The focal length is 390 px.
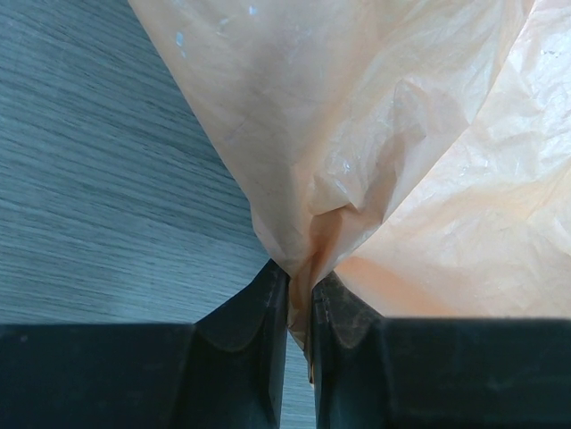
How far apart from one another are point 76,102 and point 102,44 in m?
0.020

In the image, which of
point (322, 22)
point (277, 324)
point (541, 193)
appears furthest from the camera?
point (541, 193)

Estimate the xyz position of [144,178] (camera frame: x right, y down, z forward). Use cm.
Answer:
(-5.1, -1.3, 14.2)

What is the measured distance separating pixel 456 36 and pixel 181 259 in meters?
0.135

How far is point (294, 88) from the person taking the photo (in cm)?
13.6

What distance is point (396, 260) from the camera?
0.562ft

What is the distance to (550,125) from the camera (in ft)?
0.520

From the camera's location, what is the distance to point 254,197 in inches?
5.68

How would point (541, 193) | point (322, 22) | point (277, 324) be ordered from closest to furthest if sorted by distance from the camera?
point (277, 324), point (322, 22), point (541, 193)

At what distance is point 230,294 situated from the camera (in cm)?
17.6

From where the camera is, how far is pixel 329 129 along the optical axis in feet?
0.465

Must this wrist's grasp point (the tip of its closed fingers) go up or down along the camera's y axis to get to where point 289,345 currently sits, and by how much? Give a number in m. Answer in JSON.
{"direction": "down", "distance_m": 0.050}

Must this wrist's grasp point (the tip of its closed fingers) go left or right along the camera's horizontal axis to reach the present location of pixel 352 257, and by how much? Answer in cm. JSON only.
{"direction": "right", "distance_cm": 2.5}

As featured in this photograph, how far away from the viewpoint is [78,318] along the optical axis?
0.542ft

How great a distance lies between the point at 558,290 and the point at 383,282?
0.114 m

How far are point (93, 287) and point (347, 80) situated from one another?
12.9 cm

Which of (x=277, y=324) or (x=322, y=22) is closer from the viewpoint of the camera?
(x=277, y=324)

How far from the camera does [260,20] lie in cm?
12.6

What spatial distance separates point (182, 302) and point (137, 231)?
1.57 inches

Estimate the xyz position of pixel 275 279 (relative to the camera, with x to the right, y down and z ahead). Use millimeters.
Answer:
(-3, 19, 115)

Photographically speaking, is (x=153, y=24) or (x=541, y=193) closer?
(x=153, y=24)

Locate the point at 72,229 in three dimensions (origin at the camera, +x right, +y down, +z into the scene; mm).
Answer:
(-79, 5, 146)

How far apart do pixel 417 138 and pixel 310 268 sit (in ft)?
0.217

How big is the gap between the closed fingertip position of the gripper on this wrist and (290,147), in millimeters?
44

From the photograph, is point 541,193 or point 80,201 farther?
point 541,193

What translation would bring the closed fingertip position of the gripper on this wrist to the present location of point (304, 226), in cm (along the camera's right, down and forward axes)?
(0.3, -1.4, -1.3)

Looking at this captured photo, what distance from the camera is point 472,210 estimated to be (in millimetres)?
168
